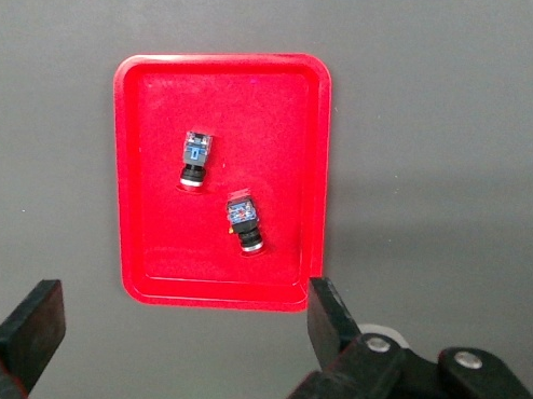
The estimated width of the tray seen at (261, 105) is 10.6 inches.
The tray seen at (261, 105) sits 21.0 inches from the camera.
